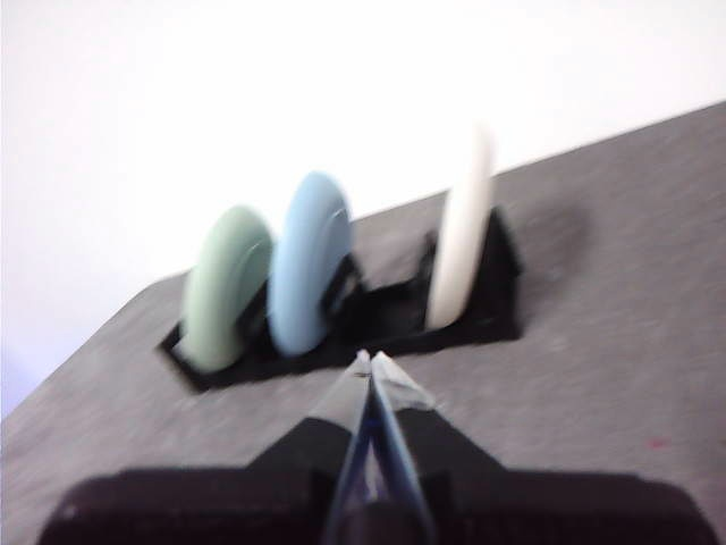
### Out of the rack located at column 374, row 324 and point column 610, row 59, which one is the farther away? Use a full sentence.
Checking the rack located at column 374, row 324 against point column 610, row 59, the farther from the camera turns out to be point column 610, row 59.

### distance camera the green plate located at column 225, row 285
Answer in cm. Use a full sentence.
Looking through the camera, the green plate located at column 225, row 285 is about 52.1 cm away.

### I want to know how far point column 284, row 199 is from the camera. Answer in cm. Use a full sentence.
Relative to the camera, point column 284, row 199 sits at a depth of 89.4 cm.

### Estimate the depth separation of point column 439, row 191 relative to point column 241, row 296. Answer in cm. Use a full sentence.
Along the optical axis, point column 439, row 191 is offset behind point column 241, row 296 by 26.0 cm.

### Can you tell how far point column 324, row 187 is from the camera? Answer in cm. Use a full sentence.
The image puts point column 324, row 187 at a depth of 47.0 cm.

### depth of point column 82, row 167
Answer in cm. Use a full sentence.
Looking through the camera, point column 82, row 167 is about 94.7 cm away.

